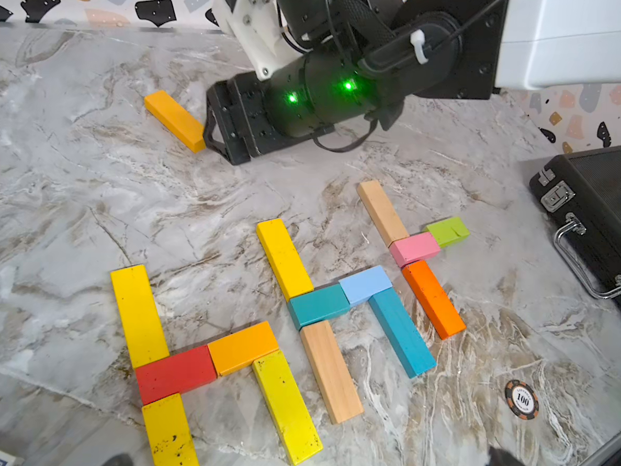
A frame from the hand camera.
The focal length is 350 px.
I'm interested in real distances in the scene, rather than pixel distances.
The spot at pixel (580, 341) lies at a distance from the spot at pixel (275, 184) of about 17 in.
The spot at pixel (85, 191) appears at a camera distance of 15 in.
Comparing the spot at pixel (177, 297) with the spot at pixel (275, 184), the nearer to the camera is the spot at pixel (177, 297).
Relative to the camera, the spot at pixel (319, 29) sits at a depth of 10 in.
